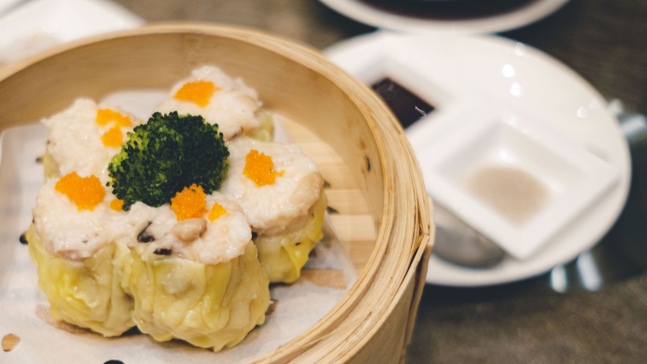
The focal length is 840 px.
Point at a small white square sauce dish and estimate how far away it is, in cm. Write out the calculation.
Location: (513, 178)
Edges: (419, 159), (601, 195)
Span in the image = √((601 − 419)² + (195 − 159)²) = 186 px
Actual span ≈ 8.0 cm
Distance = focal length × actual span / span in the image = 840 × 8.0 / 186 = 36.1 cm
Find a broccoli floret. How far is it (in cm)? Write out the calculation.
Location: (168, 159)
Edges: (111, 180), (224, 139)
Span in the image = √((224 − 111)² + (180 − 139)²) = 120 px
Actual span ≈ 3.5 cm
Distance = focal length × actual span / span in the image = 840 × 3.5 / 120 = 24.5 cm
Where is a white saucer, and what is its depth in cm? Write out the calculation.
Location: (504, 91)
Edges: (389, 32), (608, 228)
Span in the image = √((608 − 389)² + (228 − 32)²) = 294 px
Actual span ≈ 14.2 cm
Distance = focal length × actual span / span in the image = 840 × 14.2 / 294 = 40.6 cm
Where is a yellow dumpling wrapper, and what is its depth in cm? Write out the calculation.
Location: (198, 299)
Edges: (125, 289), (269, 302)
Span in the image = √((269 − 125)² + (302 − 289)²) = 145 px
Actual span ≈ 4.3 cm
Distance = focal length × actual span / span in the image = 840 × 4.3 / 145 = 24.9 cm
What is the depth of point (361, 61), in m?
0.404
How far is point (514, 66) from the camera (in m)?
0.424
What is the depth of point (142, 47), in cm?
29.7
